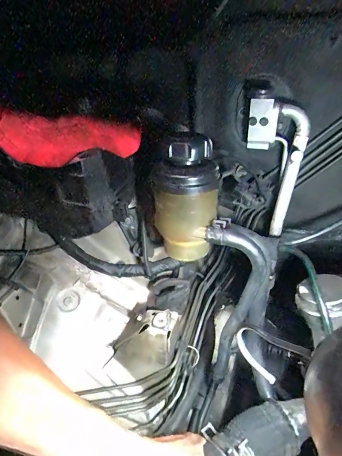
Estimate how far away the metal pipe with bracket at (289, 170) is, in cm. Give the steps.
Opposite edges: (280, 102), (270, 235)
True size ≈ 20.6 cm
Size in pixels = √((280 - 270)² + (235 - 102)²) = 133 px
Focal length ≈ 310 px
Depth = focal length × true size / size in pixels = 310 × 20.6 / 133 = 48.0 cm
